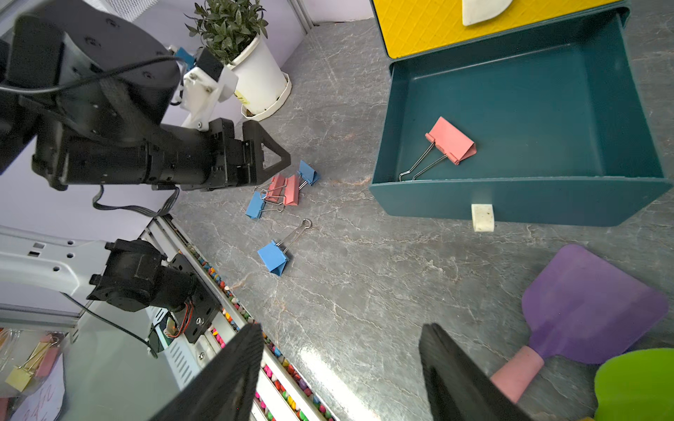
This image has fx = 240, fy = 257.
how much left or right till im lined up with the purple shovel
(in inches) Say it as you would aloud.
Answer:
right by nine inches
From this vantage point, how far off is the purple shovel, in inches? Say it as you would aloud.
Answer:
eight inches
